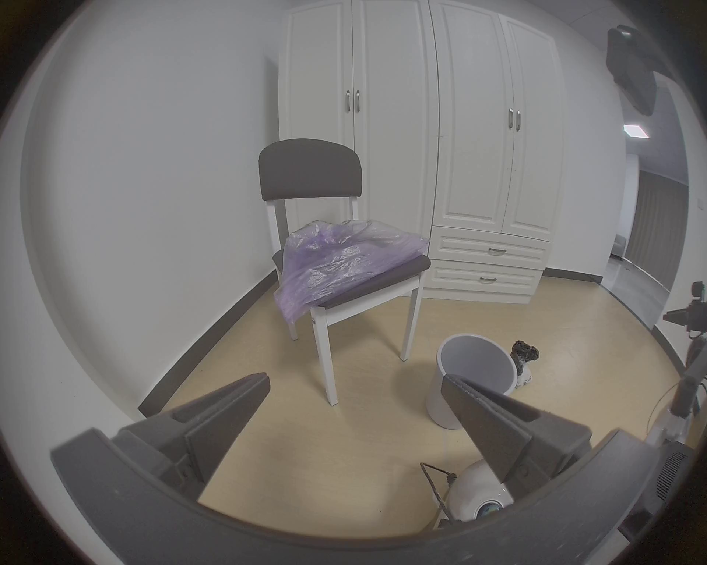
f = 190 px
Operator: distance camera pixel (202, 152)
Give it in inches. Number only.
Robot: 23.3
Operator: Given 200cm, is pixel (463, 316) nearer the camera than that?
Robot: Yes.
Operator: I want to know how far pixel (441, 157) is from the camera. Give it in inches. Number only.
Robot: 29.5
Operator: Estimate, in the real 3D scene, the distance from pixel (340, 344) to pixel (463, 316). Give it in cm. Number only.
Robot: 69.1
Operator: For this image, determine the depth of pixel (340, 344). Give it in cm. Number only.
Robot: 82.1
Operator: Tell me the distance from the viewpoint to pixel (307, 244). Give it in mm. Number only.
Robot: 483
